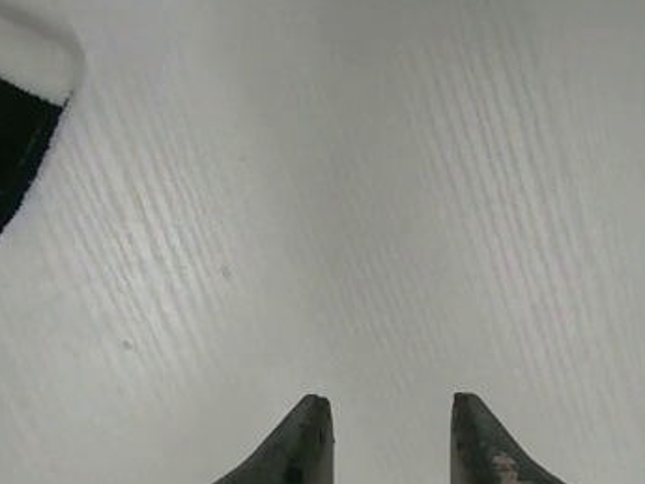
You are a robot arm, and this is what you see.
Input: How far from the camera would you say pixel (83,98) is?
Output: 267 mm
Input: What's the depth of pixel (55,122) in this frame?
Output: 260 mm
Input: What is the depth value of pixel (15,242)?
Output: 276 mm
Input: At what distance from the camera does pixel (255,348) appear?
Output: 290 mm
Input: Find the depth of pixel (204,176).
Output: 275 mm
